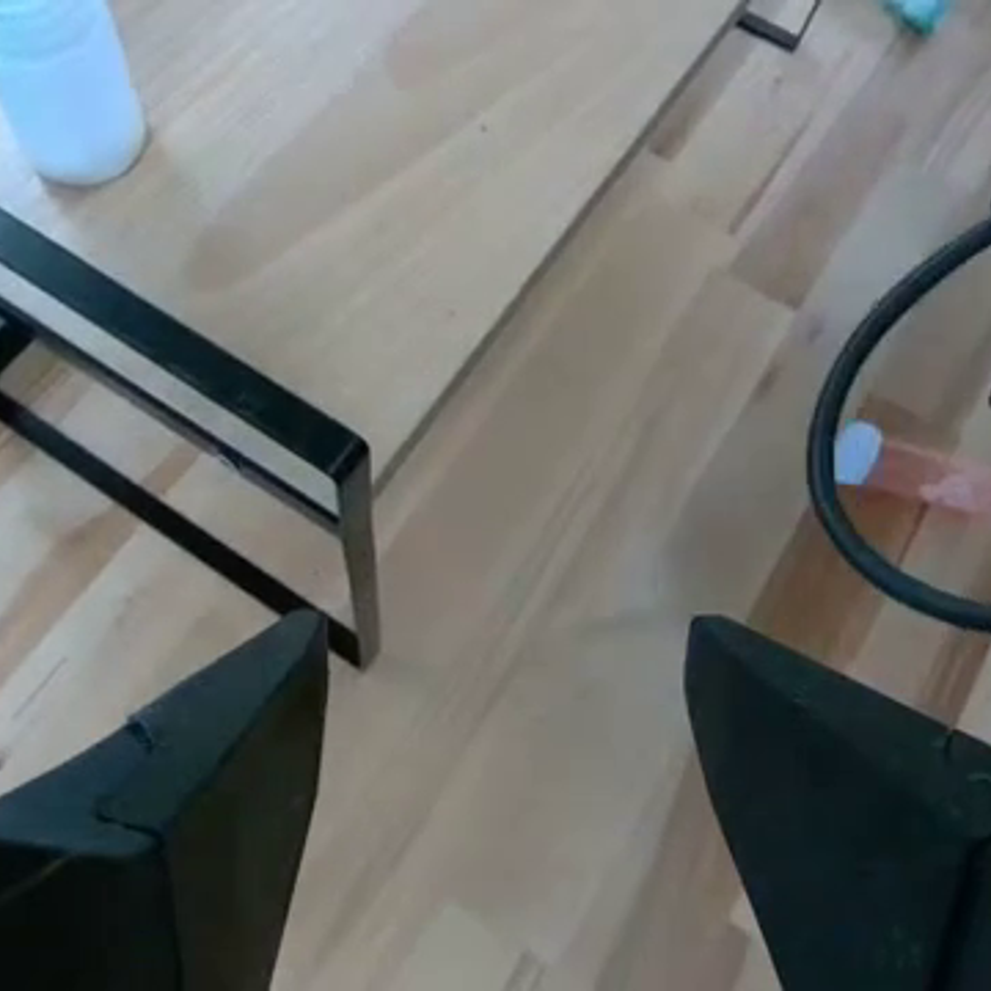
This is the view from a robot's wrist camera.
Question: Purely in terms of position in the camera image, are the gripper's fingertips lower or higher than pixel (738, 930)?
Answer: higher

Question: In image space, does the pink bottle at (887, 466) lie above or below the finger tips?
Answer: above

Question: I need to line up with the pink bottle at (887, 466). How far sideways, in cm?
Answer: right 17.9

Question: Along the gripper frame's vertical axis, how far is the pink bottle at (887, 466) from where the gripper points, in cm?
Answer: down 5.9

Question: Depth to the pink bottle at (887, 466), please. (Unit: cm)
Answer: 37.9

